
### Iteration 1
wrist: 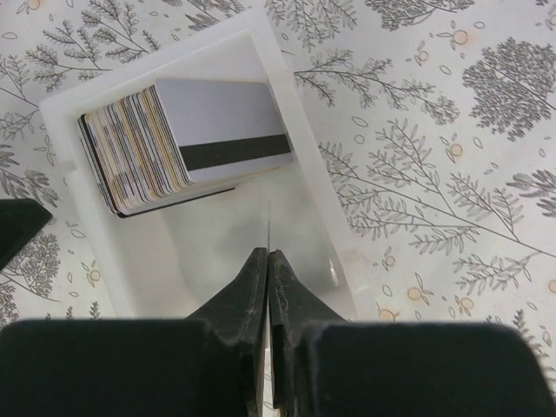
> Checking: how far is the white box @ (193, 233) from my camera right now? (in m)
0.256 m
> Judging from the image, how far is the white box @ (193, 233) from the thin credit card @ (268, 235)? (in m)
0.052 m
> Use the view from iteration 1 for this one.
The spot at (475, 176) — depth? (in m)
0.243 m

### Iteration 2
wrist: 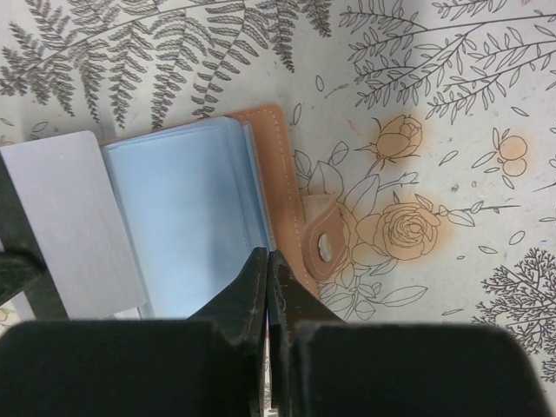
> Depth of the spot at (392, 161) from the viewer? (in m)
0.158 m

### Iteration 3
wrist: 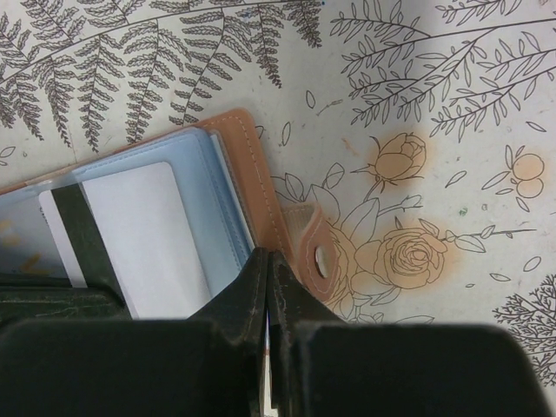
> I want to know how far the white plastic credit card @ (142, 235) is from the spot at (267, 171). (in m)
0.057 m
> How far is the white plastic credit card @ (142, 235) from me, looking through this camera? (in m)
0.149 m
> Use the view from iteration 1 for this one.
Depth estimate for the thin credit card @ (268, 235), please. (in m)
0.253 m
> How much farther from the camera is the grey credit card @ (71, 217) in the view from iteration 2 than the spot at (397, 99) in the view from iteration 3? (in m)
0.026 m
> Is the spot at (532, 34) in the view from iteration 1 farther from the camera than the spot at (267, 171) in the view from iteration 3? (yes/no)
yes
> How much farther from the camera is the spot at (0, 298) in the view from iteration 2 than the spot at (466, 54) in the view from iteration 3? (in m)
0.023 m
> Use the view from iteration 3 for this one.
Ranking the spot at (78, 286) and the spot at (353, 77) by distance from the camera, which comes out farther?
the spot at (78, 286)
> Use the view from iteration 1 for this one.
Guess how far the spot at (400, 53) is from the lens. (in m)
0.245 m
